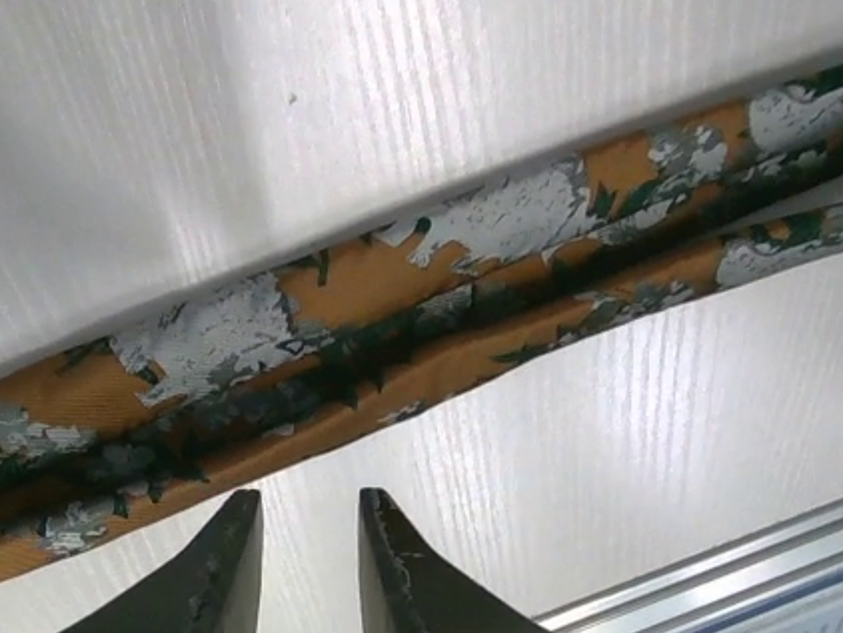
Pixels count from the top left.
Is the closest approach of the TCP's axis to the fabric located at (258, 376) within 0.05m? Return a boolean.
True
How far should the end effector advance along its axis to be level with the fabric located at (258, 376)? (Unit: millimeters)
53mm more.
